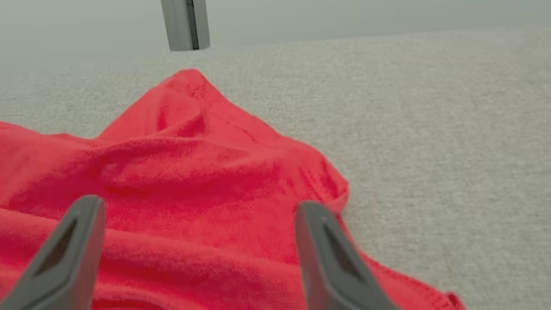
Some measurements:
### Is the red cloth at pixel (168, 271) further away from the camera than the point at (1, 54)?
No

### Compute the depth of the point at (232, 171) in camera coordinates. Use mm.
235

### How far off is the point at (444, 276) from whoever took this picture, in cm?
20.9

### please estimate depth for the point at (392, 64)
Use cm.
38.1

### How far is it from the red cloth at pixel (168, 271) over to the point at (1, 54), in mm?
700

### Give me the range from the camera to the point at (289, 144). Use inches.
10.6

